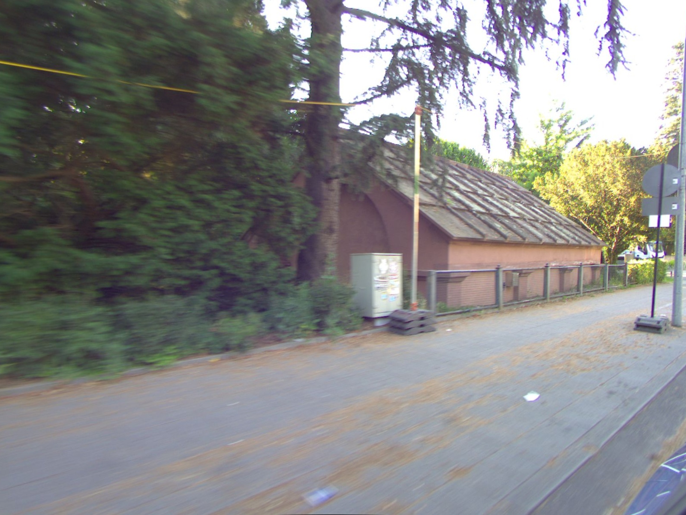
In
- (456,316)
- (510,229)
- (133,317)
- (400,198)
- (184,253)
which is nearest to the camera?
(133,317)

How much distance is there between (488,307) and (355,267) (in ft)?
16.3

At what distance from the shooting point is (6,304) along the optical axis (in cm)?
389

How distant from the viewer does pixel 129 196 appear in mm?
4989

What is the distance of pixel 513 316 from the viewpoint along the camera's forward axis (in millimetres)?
8592

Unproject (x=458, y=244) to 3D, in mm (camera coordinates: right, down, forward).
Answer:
(2742, -292, 10229)

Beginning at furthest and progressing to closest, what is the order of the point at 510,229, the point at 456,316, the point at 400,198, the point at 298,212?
the point at 510,229 → the point at 400,198 → the point at 456,316 → the point at 298,212

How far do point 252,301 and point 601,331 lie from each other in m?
5.90

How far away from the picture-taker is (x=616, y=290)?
47.3 ft

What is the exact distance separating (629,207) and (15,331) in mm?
22107

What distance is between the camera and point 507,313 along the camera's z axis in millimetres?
8852

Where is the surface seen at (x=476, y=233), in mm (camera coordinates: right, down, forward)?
(3234, -567, 10406)

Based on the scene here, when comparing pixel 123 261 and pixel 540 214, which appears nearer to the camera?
pixel 123 261

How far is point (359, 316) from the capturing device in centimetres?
673

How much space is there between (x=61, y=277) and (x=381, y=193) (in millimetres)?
8103

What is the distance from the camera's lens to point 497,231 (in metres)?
11.5

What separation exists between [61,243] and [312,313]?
3.20 metres

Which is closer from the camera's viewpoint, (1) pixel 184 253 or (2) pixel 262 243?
(1) pixel 184 253

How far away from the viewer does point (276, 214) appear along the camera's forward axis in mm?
7230

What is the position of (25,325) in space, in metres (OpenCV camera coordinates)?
(-2.86, 0.59, 3.77)

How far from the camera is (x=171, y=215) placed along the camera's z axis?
5208mm

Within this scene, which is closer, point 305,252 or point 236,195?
point 236,195

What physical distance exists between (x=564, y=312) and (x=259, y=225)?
22.3 feet
